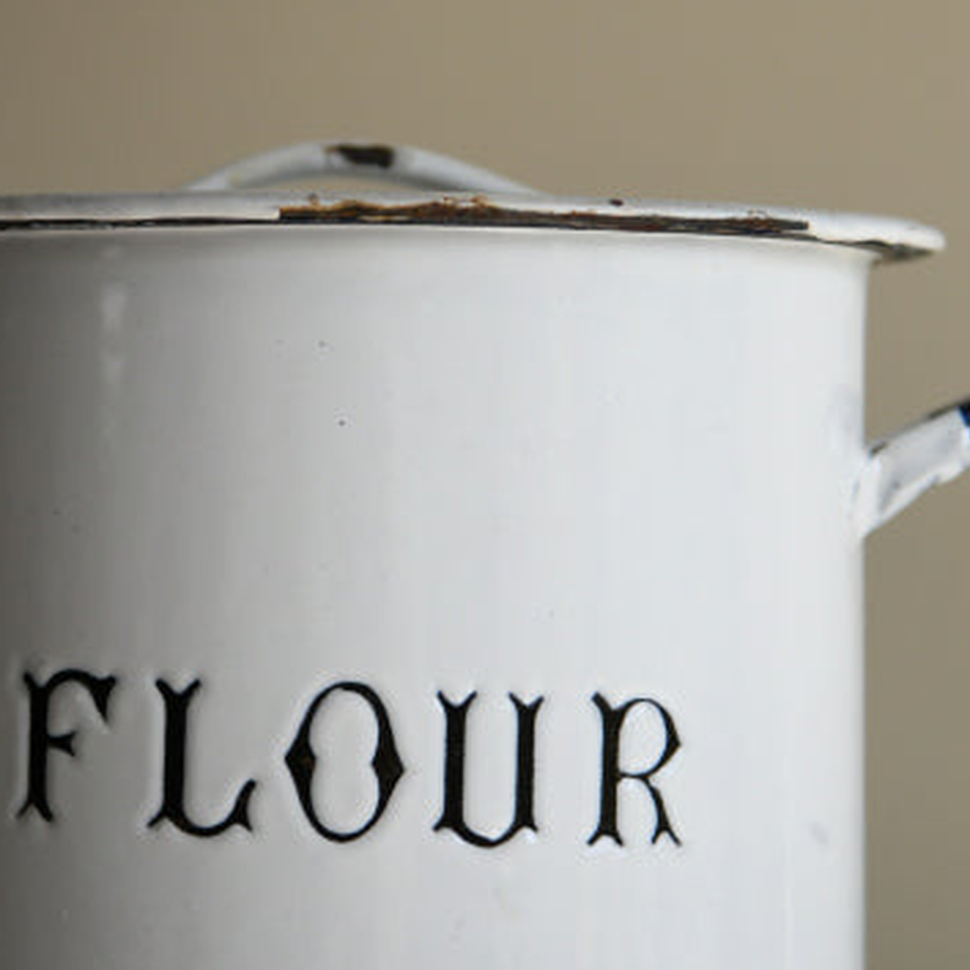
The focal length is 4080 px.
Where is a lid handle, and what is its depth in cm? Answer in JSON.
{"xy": [363, 163], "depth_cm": 102.2}
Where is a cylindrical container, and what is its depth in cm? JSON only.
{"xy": [354, 774], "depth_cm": 90.7}
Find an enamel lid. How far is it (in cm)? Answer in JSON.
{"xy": [349, 206], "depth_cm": 90.2}
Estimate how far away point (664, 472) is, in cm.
92.7
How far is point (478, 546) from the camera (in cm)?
91.0
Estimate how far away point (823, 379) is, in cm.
96.0
